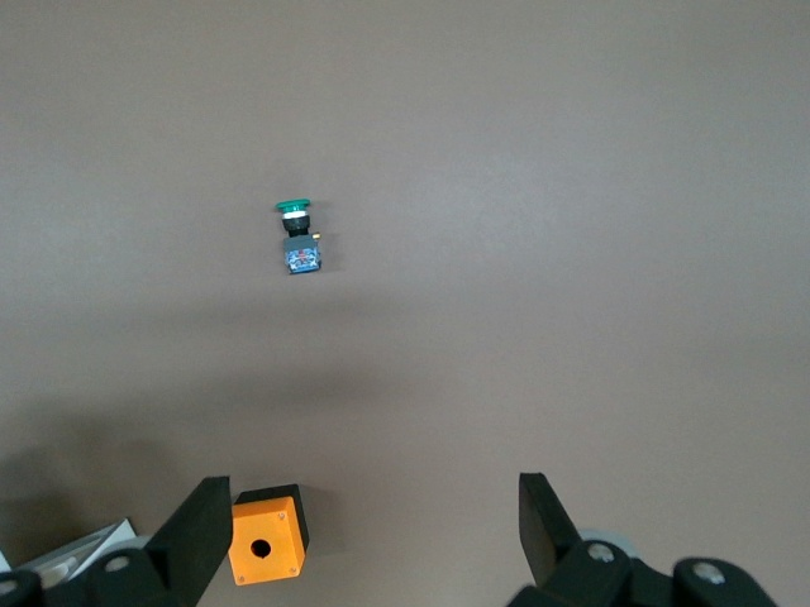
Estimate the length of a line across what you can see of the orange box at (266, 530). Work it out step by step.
Physical size ~ 9.9 cm
Endpoints: (260, 489), (273, 579)
Size in pixels = sqrt((273 - 260)**2 + (579 - 489)**2) = 91 px
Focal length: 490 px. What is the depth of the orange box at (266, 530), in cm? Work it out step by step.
Depth = focal length * physical size / size in pixels = 490 * 9.9 / 91 = 53.3 cm
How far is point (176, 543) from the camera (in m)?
0.115
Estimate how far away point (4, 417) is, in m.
0.574
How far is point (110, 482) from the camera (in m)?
0.585
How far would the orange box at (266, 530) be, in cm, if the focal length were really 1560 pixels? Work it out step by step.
Depth = focal length * physical size / size in pixels = 1560 * 9.9 / 91 = 169.7 cm
